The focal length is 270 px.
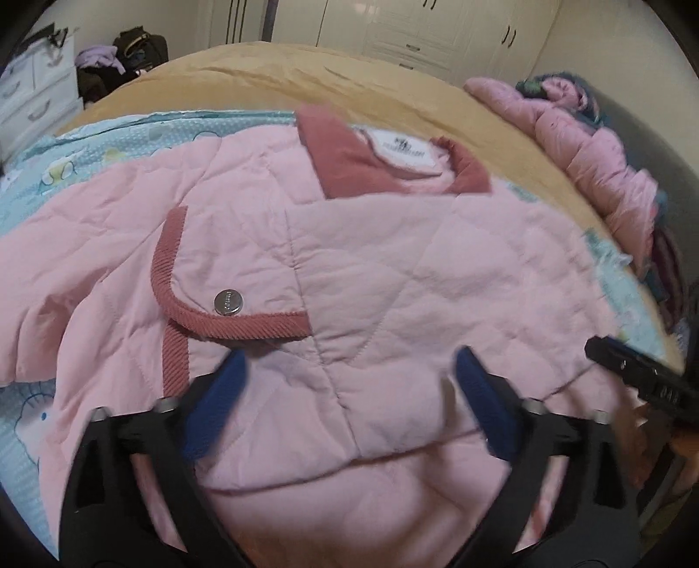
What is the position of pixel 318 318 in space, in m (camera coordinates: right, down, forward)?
(-0.014, 0.018, 0.122)

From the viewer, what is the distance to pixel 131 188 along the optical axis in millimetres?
153

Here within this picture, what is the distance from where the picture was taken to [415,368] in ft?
0.380

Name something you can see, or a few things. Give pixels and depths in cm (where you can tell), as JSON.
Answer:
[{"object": "dark pink collar", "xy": [350, 162], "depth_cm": 22.4}, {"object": "tan bedspread", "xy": [350, 83], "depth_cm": 55.6}, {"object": "pink padded coat", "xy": [603, 149]}, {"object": "metal snap", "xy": [228, 303], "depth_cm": 11.8}, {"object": "pink quilted jacket", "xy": [393, 271], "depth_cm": 14.5}]

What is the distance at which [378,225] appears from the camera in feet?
0.538

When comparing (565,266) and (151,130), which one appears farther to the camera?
(151,130)

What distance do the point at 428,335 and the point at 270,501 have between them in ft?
0.360

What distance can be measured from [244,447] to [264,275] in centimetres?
8.2

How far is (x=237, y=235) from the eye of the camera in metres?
0.141

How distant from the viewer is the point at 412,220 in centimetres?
17.3

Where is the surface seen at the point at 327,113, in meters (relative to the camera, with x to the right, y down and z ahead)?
(-0.023, -0.180, 0.255)

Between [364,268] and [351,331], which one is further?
[364,268]

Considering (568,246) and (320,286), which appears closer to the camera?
(320,286)

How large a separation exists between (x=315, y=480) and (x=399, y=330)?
0.082 meters

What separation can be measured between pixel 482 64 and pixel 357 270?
276.4 centimetres

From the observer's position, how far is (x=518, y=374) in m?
0.127

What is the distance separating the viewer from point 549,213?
9.38 inches

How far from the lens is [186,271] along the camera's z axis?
0.118 metres
